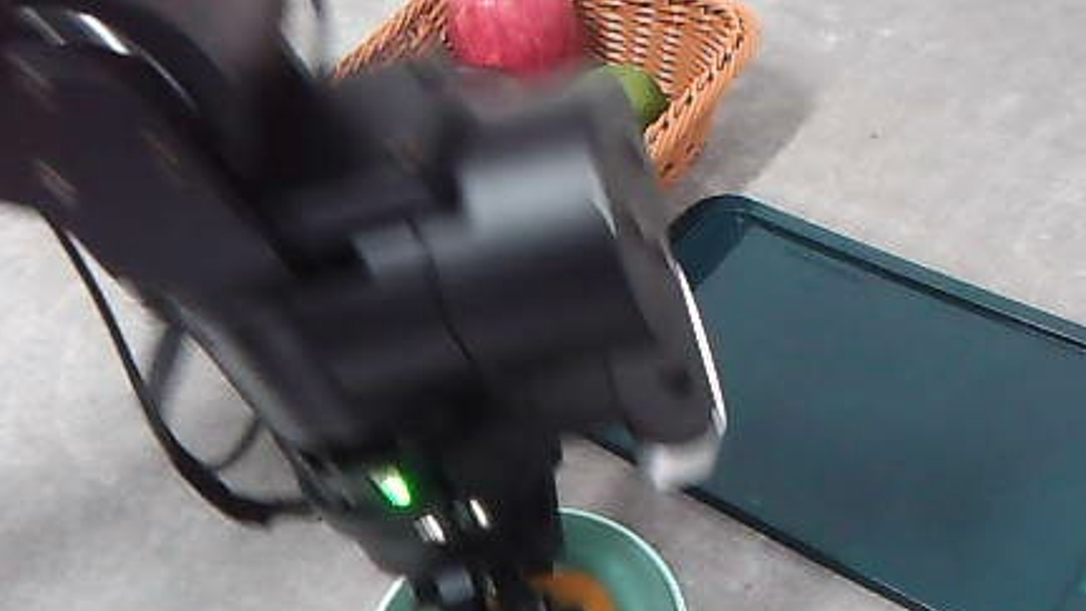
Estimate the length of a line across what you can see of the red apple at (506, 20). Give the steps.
Physical size ~ 6.6 cm
Edges: (451, 39), (568, 0)
Size in the image = sqrt((568 - 451)**2 + (39 - 0)**2) = 123 px
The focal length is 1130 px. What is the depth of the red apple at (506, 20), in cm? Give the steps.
Depth = focal length * physical size / size in the image = 1130 * 6.6 / 123 = 60.6 cm
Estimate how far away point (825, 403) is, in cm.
51.1
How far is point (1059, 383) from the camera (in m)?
0.499
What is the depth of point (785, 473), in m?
0.492
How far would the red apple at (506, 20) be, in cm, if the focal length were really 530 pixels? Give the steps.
Depth = focal length * physical size / size in the image = 530 * 6.6 / 123 = 28.4 cm
